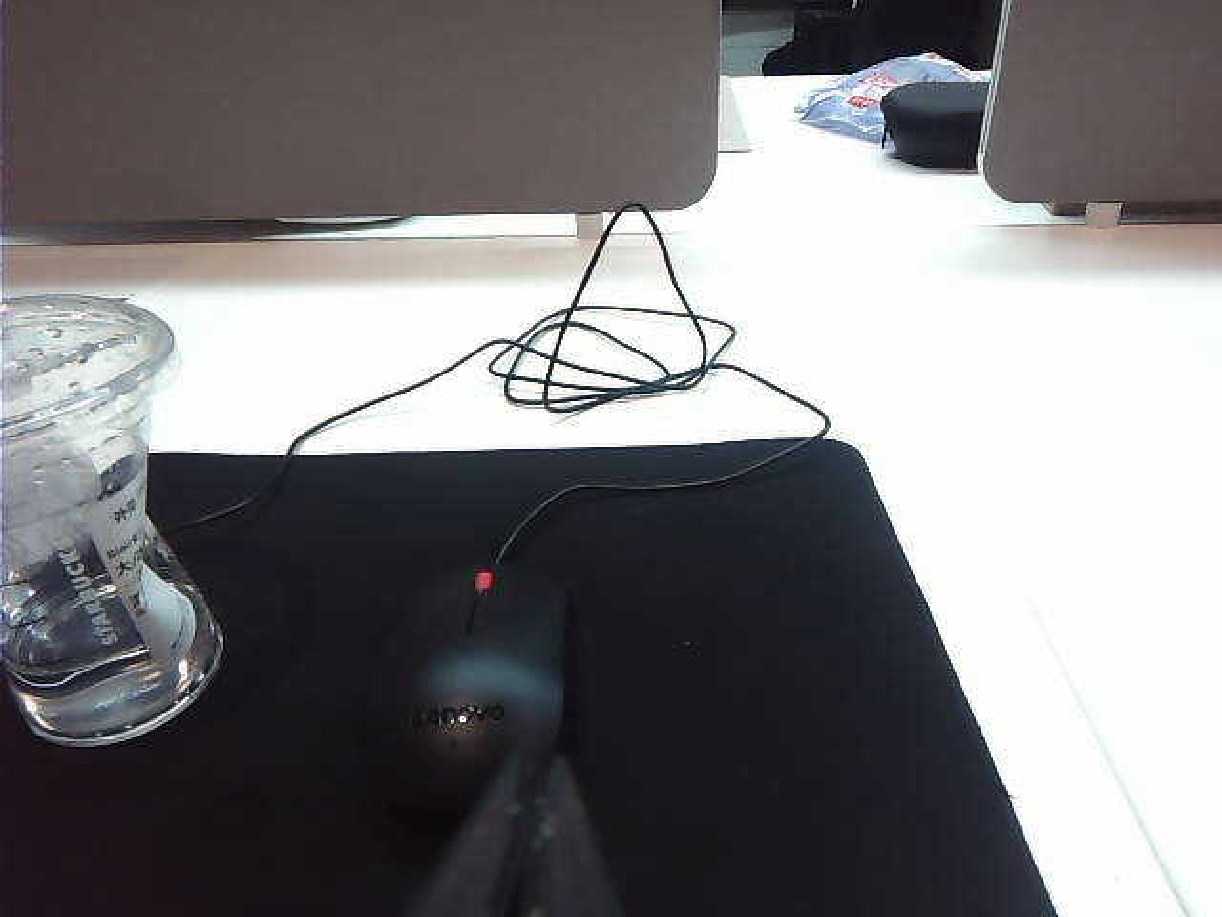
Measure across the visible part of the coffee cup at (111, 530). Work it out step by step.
Actual size ≈ 13.9 cm
Endpoints: (111, 298), (111, 744)
Size in the image = 744 − 298 = 446 px
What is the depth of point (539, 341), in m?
0.535
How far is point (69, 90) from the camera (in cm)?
65.5
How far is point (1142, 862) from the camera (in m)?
0.235
